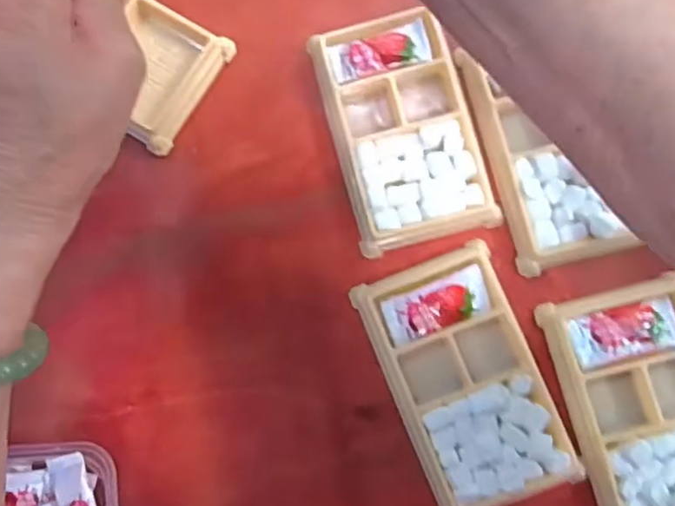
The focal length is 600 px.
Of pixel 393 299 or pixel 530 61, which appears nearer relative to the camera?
pixel 530 61

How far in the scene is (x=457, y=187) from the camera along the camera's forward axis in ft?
1.140

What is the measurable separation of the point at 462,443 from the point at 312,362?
0.302 feet

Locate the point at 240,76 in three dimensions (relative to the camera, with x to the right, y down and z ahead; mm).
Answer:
(-60, -107, 378)

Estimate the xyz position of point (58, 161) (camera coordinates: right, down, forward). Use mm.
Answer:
(-88, -29, 190)

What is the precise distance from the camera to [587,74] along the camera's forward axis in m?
0.199

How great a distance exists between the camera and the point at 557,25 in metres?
0.194

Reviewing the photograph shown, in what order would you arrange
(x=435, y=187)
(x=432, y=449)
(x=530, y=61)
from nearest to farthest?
(x=530, y=61) → (x=432, y=449) → (x=435, y=187)

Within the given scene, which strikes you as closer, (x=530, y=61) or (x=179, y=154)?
(x=530, y=61)

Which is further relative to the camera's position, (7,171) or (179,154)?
(179,154)

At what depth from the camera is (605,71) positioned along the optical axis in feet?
0.641

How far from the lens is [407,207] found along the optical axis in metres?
0.347

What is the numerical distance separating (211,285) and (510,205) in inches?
6.96

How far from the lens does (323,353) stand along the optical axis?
13.24 inches

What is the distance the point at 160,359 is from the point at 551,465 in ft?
0.726

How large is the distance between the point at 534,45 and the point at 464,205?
5.79 inches

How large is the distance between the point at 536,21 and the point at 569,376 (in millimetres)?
199

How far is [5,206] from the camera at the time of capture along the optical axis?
182mm

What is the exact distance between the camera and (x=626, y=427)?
32.2cm

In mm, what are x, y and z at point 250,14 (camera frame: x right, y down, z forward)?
(-54, -146, 385)

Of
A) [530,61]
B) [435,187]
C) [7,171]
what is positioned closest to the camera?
[7,171]

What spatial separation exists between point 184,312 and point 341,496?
5.41 inches

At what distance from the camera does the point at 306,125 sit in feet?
1.208
